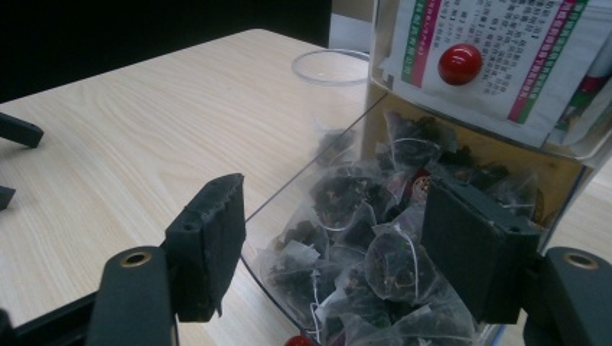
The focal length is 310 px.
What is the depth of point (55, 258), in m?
0.228
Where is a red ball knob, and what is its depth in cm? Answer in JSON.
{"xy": [459, 64], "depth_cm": 13.3}
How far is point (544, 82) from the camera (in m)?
0.126
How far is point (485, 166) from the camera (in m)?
0.195
